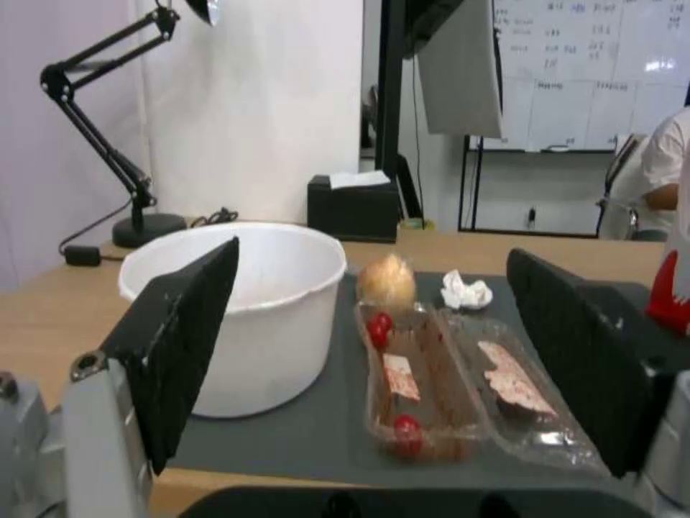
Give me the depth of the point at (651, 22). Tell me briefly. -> 256.0 cm.
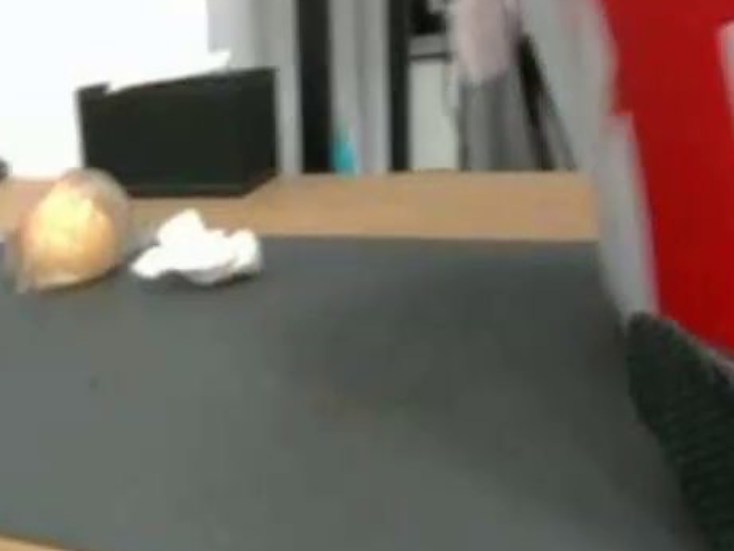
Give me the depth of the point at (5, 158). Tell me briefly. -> 104.1 cm.
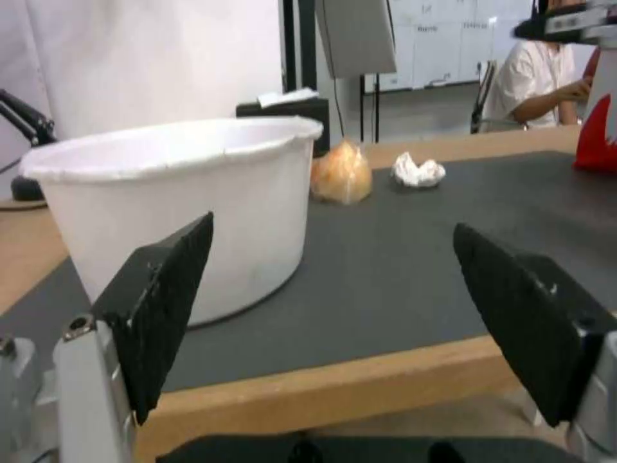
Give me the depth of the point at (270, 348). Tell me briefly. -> 22.2 cm.
